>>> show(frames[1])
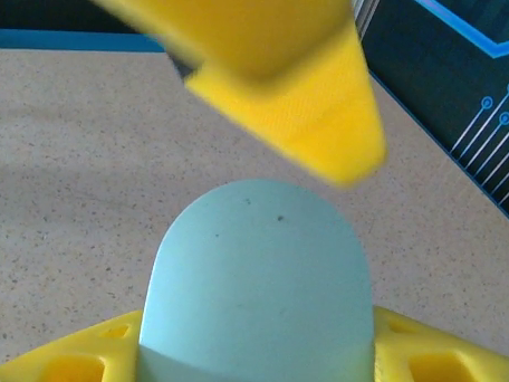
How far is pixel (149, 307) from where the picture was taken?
About 7.6 centimeters
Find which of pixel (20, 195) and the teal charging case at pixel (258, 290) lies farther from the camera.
Pixel (20, 195)
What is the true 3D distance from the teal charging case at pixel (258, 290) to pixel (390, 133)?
About 63.6 centimeters
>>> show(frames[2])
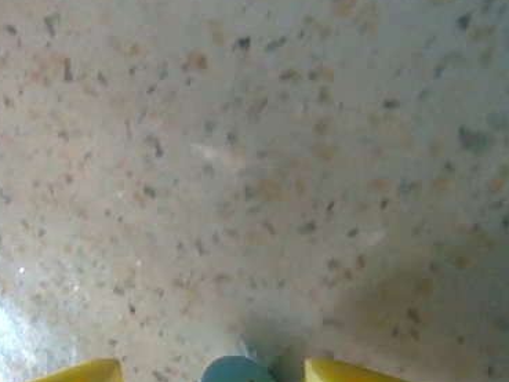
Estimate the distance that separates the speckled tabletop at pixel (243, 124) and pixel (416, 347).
About 4.8 centimeters
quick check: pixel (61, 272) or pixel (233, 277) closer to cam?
Pixel (233, 277)
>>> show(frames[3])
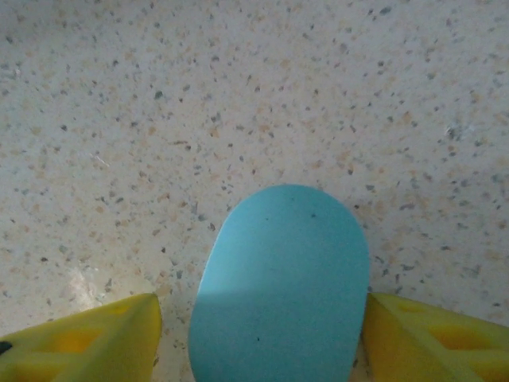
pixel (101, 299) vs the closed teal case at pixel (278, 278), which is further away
Pixel (101, 299)
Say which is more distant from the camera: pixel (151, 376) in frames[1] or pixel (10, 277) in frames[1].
Pixel (10, 277) in frames[1]
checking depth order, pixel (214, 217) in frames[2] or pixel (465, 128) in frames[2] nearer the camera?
Pixel (465, 128) in frames[2]
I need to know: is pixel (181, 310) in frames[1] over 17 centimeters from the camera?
No
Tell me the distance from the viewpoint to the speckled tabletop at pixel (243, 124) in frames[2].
About 8.9 centimeters
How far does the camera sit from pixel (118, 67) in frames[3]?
About 13.4 centimeters
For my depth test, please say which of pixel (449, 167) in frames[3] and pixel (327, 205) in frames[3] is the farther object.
Pixel (449, 167) in frames[3]
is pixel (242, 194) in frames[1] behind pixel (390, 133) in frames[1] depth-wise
No
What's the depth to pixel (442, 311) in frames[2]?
About 9.0 centimeters
